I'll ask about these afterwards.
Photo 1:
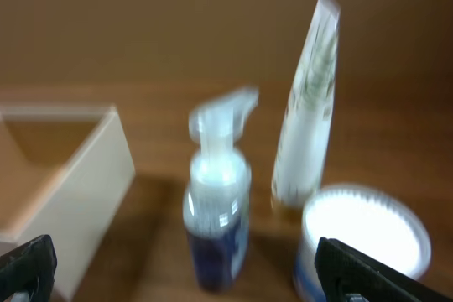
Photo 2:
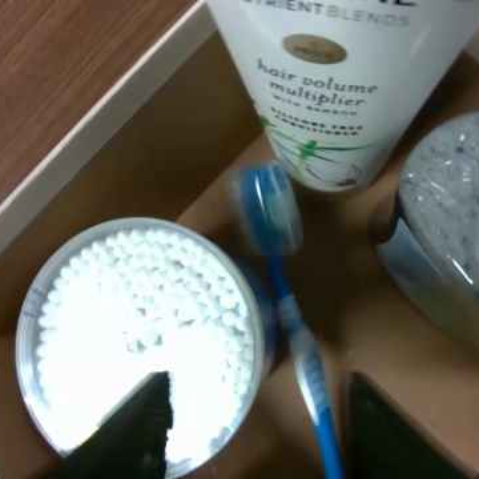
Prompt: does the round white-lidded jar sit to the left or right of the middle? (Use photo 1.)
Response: right

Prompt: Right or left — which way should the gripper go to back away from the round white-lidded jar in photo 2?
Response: right

